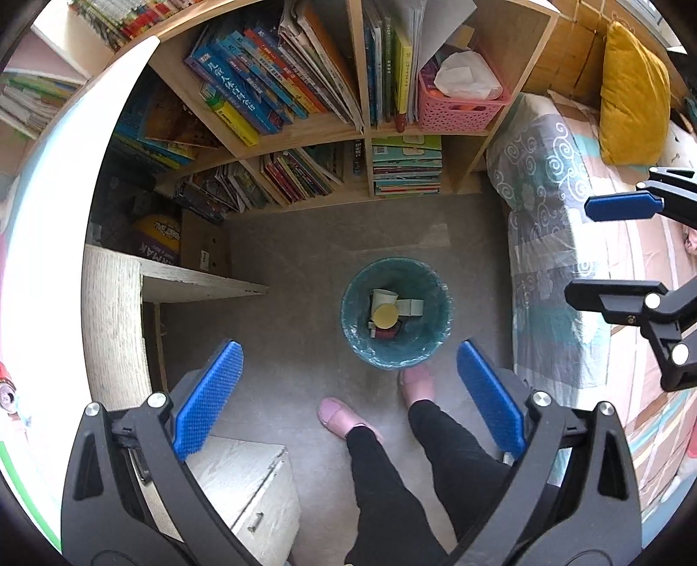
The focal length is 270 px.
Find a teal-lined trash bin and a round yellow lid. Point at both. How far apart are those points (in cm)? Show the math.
Teal-lined trash bin: at (354, 320), depth ≈ 60.4 cm
Round yellow lid: at (386, 316), depth ≈ 75.7 cm
Offset in the image plane ≈ 9.5 cm
Depth offset = 75.7 − 60.4 = 15.3 cm
Straight-line distance = √(offset in the image plane² + depth offset²) = √(9.5² + 15.3²) = 18.0 cm
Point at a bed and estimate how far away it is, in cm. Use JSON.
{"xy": [553, 244], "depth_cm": 46.2}
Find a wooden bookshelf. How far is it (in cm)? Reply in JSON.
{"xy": [366, 135], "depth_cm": 51.6}
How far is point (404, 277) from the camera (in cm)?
67.9
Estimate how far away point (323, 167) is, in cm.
77.0
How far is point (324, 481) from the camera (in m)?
0.761
